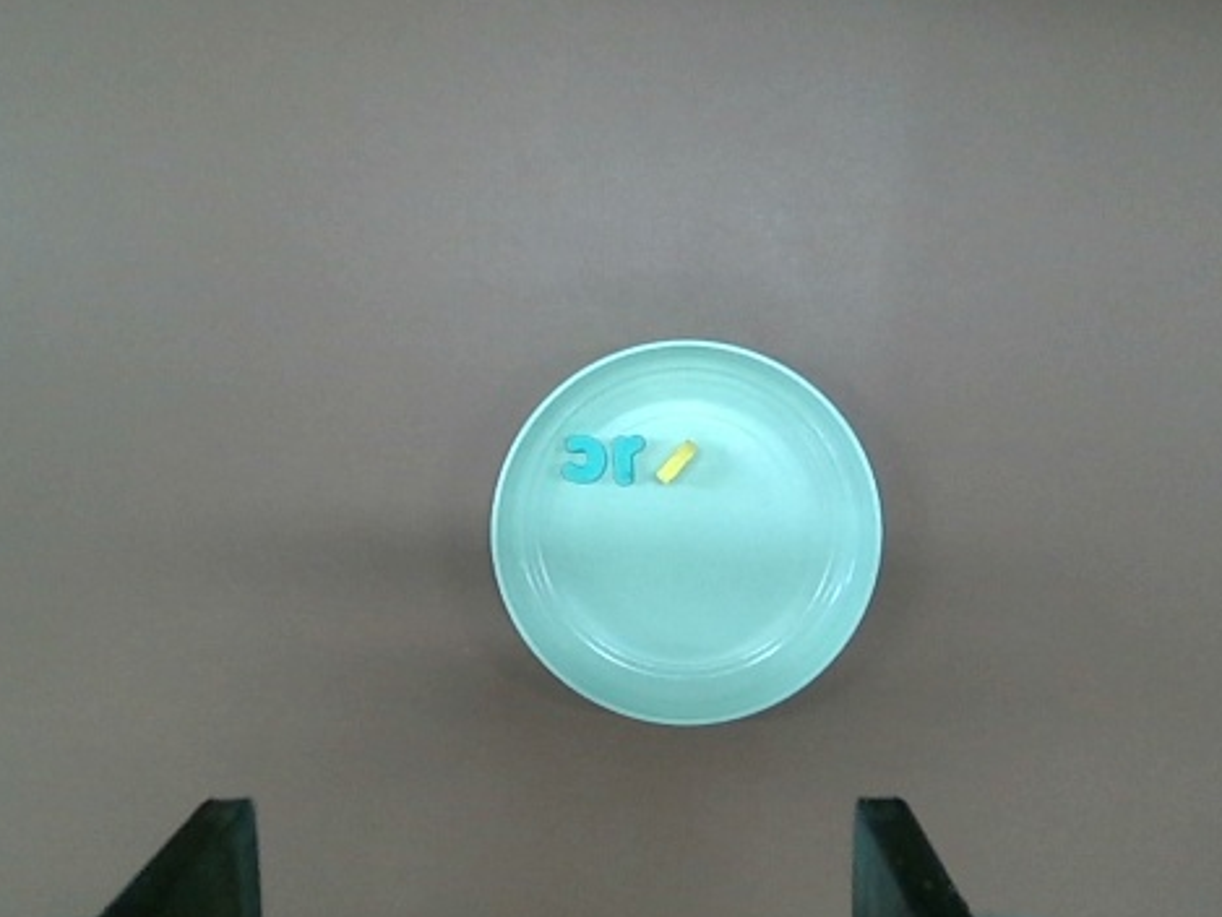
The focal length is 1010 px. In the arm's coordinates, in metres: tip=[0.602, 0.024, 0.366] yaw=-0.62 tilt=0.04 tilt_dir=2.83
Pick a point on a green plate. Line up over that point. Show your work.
Green plate: pixel (694, 597)
Spot straight below the gripper: (634, 485)
Gap right in the picture ≈ 0.031 m
Gap up in the picture ≈ -0.059 m
Picture right, in the arm's axes = (cos(yaw), sin(yaw)) = (cos(-0.62), sin(-0.62)) = (0.814, -0.581)
Picture up, in the arm's axes = (-sin(yaw), cos(yaw)) = (0.581, 0.814)
Move = gap right × picture right + gap up × picture up = 0.031 × (0.814, -0.581) + (-0.059) × (0.581, 0.814) = (-0.009, -0.066) m
New position = tip + move = (0.602, 0.024) + (-0.009, -0.066) = (0.593, -0.042) m
Distance to move = √((-0.009)² + (-0.066)²) = 0.067 m
Lined up already (within 0.02 m)? 0.067 ≥ 0.02, so no
